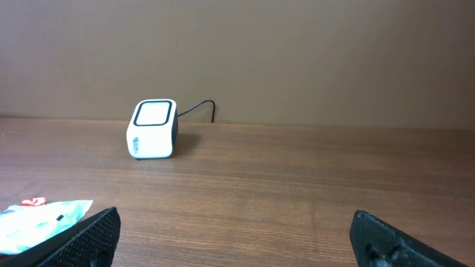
The distance from the fingertips to the small white box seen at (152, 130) is 0.411 m.
